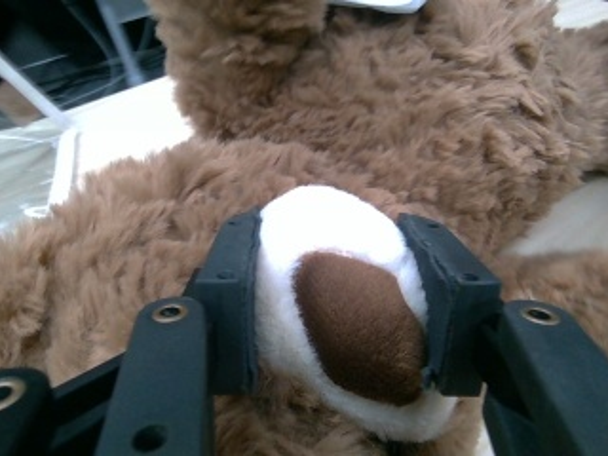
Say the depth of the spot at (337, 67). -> 14.2 centimeters
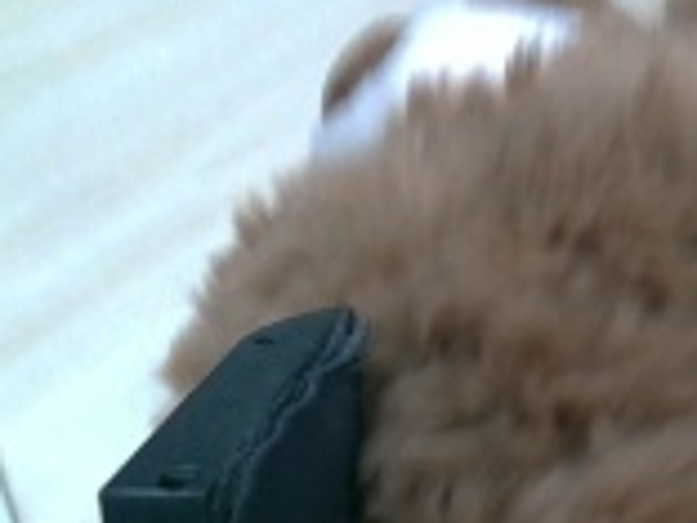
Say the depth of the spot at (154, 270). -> 26.2 centimeters
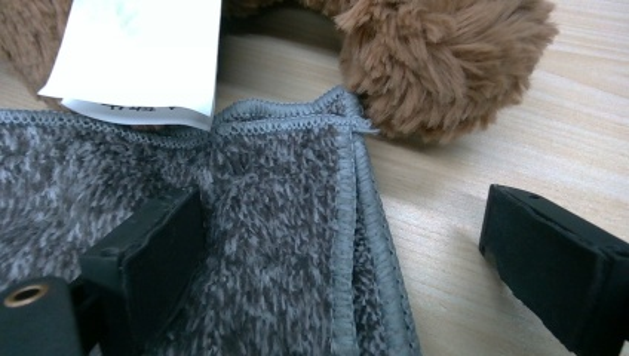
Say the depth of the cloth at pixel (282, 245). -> 8.7 centimeters
